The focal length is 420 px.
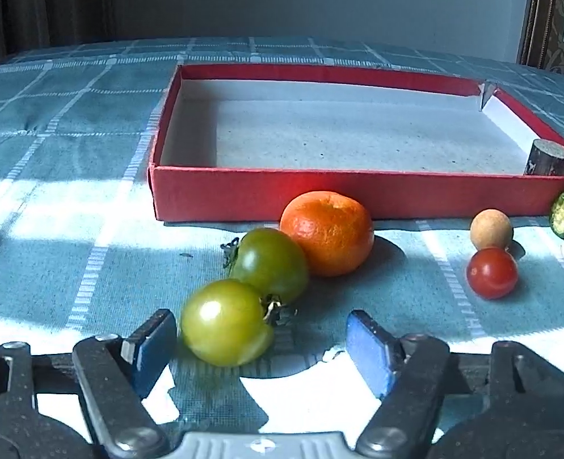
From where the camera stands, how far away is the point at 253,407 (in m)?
0.139

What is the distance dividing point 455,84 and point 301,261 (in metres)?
0.316

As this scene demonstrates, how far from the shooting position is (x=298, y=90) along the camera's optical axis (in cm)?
36.6

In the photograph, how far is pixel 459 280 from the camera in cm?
20.2

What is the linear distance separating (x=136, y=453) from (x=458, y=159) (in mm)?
311

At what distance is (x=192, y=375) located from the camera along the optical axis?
5.81 inches

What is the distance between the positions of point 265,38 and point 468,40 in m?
0.747

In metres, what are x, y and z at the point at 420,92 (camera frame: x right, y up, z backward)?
(0.137, 0.132, -0.383)

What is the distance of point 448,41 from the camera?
3.443 feet

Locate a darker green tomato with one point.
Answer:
[270, 265]

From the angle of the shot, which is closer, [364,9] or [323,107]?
[323,107]

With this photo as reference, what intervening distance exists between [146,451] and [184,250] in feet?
0.495

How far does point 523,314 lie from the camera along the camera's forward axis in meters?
0.183

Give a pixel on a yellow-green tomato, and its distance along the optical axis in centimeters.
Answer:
[225, 322], 13.8 centimeters

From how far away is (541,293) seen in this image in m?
0.196

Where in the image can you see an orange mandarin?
[327,232]

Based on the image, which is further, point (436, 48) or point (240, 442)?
point (436, 48)

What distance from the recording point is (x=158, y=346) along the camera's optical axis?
0.116 metres

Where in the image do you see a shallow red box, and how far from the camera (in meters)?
[406, 196], 0.224 meters

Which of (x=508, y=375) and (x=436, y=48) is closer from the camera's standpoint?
(x=508, y=375)

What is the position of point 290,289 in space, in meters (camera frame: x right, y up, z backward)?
(0.003, -0.024, -0.165)
